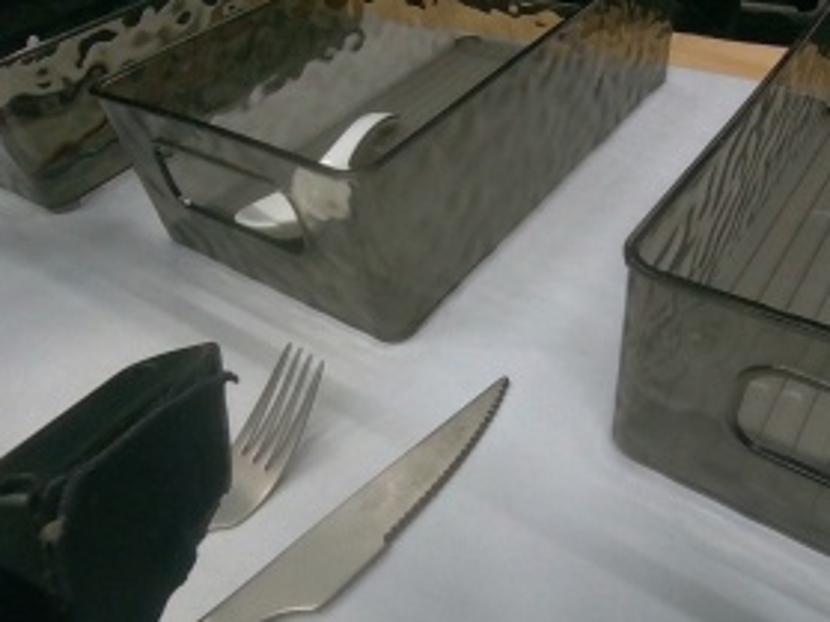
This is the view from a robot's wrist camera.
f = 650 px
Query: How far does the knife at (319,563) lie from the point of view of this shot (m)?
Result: About 0.187 metres.
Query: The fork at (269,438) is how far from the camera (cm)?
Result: About 21.4 centimetres.
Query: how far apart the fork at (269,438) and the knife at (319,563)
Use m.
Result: About 0.048 metres.
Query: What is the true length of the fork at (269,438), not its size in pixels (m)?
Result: About 0.060 metres.
